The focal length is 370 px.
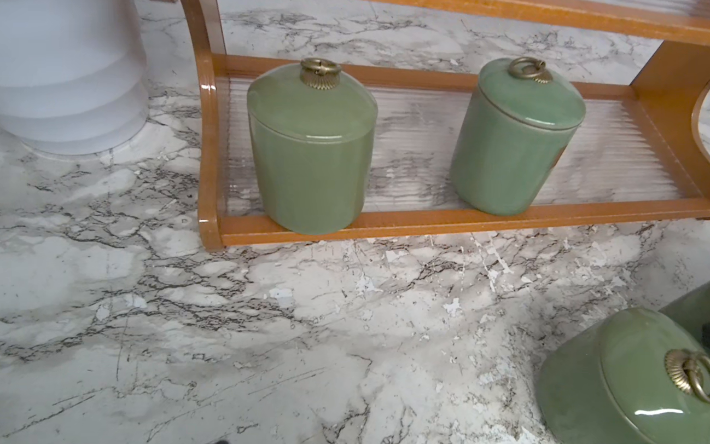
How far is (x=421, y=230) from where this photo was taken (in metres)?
0.28

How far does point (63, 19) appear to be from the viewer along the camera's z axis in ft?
0.76

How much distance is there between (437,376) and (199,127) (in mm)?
272

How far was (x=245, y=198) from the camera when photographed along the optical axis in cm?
29.5

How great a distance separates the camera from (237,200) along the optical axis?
0.29 meters

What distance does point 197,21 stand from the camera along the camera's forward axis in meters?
0.26

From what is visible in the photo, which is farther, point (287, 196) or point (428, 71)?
point (428, 71)

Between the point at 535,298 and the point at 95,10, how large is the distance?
34.3cm

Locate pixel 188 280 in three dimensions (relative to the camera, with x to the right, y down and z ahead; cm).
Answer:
(-10.9, 3.8, 26.1)

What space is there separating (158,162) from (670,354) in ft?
1.19

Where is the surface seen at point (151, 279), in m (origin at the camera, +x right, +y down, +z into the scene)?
(-0.132, 0.037, 0.260)

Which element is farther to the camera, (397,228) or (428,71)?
(428,71)

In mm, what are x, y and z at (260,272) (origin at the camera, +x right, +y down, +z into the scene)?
(-65, 35, 270)

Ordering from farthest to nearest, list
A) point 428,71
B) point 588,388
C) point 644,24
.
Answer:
point 428,71 > point 644,24 > point 588,388

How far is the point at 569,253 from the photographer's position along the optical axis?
12.27 inches

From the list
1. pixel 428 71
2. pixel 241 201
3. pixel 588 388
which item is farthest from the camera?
pixel 428 71

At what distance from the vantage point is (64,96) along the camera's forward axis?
259mm

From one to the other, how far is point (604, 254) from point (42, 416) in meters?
0.42

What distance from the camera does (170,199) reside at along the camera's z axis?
296mm

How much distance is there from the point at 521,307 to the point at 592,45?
0.46 m

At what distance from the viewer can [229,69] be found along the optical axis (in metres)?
0.35

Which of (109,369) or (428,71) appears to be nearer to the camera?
(109,369)

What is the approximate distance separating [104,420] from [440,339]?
20.3cm
